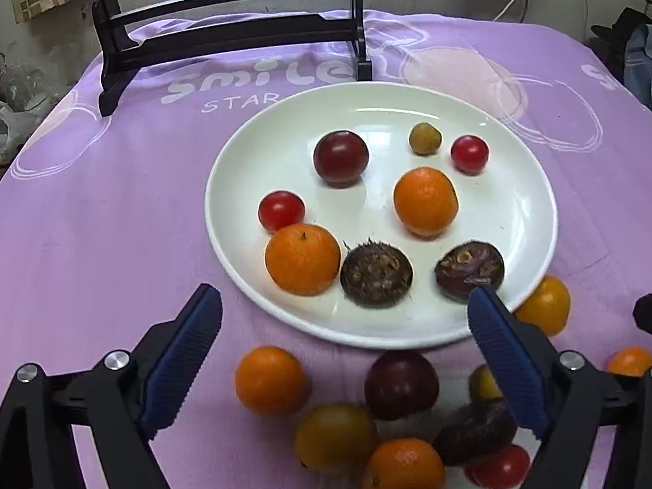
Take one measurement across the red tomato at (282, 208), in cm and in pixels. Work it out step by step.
True size ~ 3.1 cm
Edge pixels: (258, 217), (302, 201)
Size in the image = sqrt((302 - 258)**2 + (217 - 201)**2) = 47 px
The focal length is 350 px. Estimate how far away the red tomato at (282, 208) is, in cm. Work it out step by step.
Distance = focal length * true size / size in the image = 350 * 3.1 / 47 = 23.1 cm
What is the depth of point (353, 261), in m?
0.205
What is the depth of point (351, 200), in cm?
26.7
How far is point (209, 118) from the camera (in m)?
0.341
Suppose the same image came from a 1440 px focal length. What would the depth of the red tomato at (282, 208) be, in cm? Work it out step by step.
Distance = focal length * true size / size in the image = 1440 * 3.1 / 47 = 95.0 cm
